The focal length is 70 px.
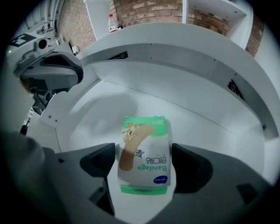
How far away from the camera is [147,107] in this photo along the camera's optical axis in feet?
0.46

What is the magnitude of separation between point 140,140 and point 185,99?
109 mm

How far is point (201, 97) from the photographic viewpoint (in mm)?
86

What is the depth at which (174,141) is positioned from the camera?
0.319 ft

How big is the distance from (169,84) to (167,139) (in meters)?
0.09

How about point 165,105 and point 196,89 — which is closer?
point 196,89

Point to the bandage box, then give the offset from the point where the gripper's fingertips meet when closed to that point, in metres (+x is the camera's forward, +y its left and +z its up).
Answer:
[146,131], offset (-0.010, -0.015, 0.021)

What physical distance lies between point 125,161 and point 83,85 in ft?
1.02

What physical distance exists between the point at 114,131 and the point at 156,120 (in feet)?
0.27

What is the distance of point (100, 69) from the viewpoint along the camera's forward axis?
0.586ft

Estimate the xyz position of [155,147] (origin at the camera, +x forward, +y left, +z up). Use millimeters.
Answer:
(83, -19, -51)

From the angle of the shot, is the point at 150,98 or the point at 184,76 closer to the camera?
the point at 184,76

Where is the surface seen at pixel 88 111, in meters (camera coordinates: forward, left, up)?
(0.156, 0.151, -0.001)

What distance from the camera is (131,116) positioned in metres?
0.13

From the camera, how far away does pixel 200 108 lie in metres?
0.10

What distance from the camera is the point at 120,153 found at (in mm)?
83

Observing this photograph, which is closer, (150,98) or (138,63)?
(138,63)

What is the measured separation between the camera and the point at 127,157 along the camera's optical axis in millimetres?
78
